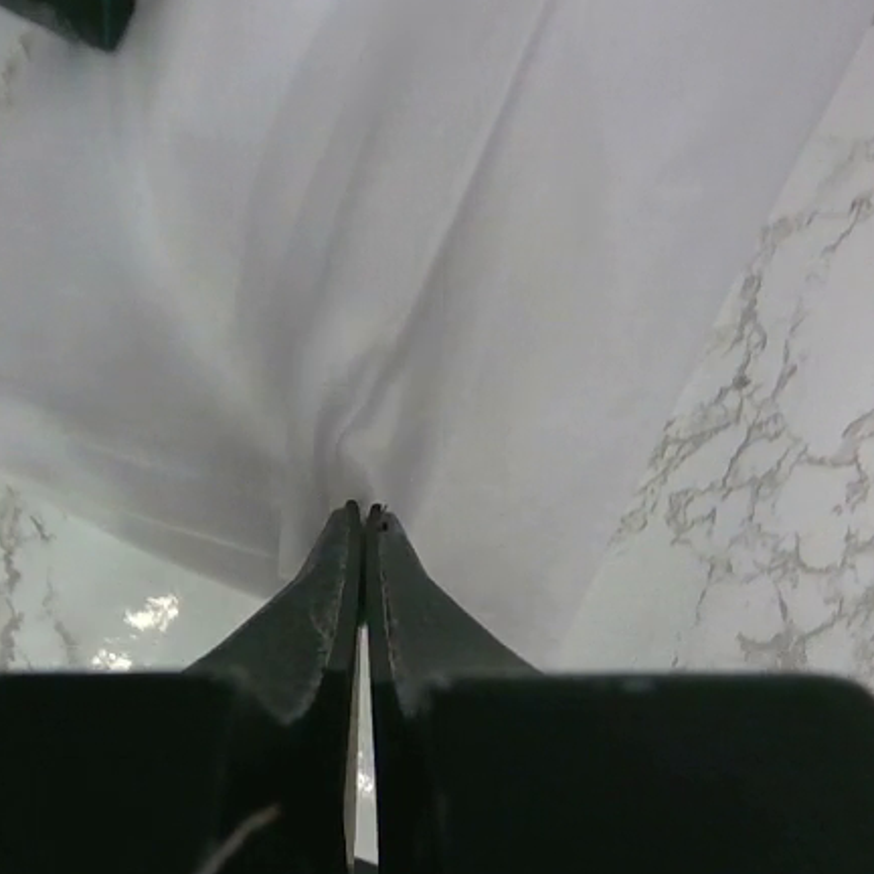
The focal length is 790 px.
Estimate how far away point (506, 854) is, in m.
0.030
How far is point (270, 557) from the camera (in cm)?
20.7
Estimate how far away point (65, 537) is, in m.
0.190
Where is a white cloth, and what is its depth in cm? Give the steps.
Position in the image: (389, 227)
Edges: (121, 51), (706, 327)
Size in pixels = √((706 - 121)² + (327 - 51)²) = 647 px
Real size ≈ 17.6 cm
Depth = focal length · real size / size in pixels = 790 · 17.6 / 647 = 21.5 cm
